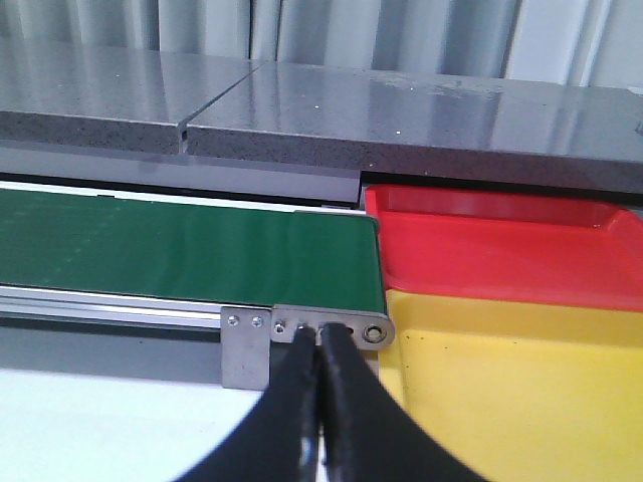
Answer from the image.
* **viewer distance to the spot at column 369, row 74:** 1066 millimetres
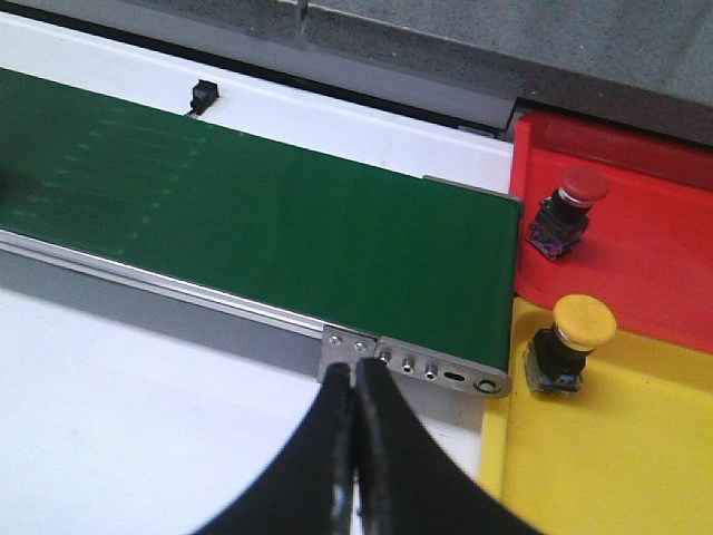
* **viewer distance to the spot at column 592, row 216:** 510 millimetres
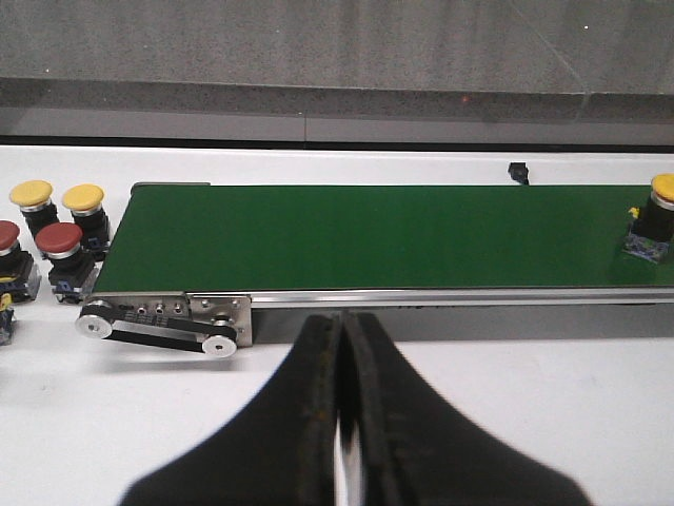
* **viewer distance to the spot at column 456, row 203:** 531 millimetres
